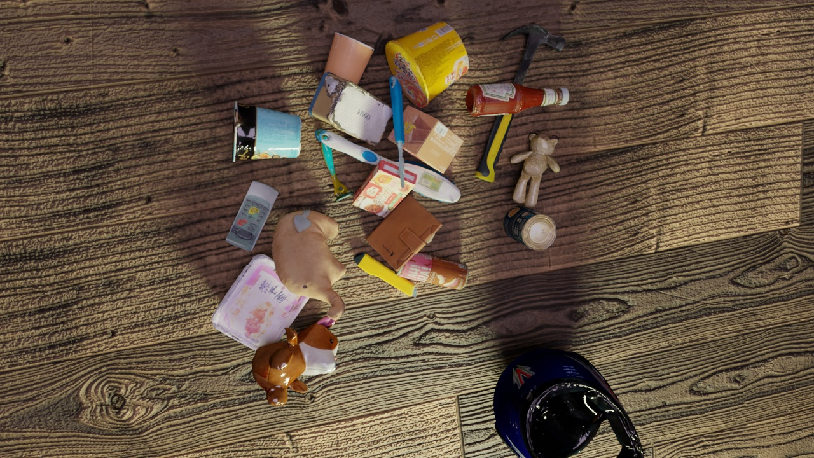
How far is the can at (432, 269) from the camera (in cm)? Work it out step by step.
Opposite edges: (401, 266), (467, 280)
Real span across the line of sight ~ 14.0 cm
Span in pixels = sqrt((467 - 401)**2 + (280 - 266)**2) = 67 px
Focal length ~ 580 px
Distance = focal length * real span / span in pixels = 580 * 14.0 / 67 = 121.2 cm
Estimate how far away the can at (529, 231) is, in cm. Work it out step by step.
Opposite edges: (503, 218), (555, 239)
Real span across the line of sight ~ 11.5 cm
Span in pixels = sqrt((555 - 503)**2 + (239 - 218)**2) = 56 px
Distance = focal length * real span / span in pixels = 580 * 11.5 / 56 = 119.1 cm
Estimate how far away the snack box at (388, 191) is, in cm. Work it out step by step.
Opposite edges: (405, 167), (372, 213)
Real span across the line of sight ~ 10.9 cm
Span in pixels = sqrt((405 - 372)**2 + (213 - 167)**2) = 57 px
Distance = focal length * real span / span in pixels = 580 * 10.9 / 57 = 110.9 cm
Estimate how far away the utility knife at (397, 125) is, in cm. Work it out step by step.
Opposite edges: (393, 76), (404, 186)
Real span across the line of sight ~ 20.6 cm
Span in pixels = sqrt((404 - 393)**2 + (186 - 76)**2) = 111 px
Distance = focal length * real span / span in pixels = 580 * 20.6 / 111 = 107.6 cm
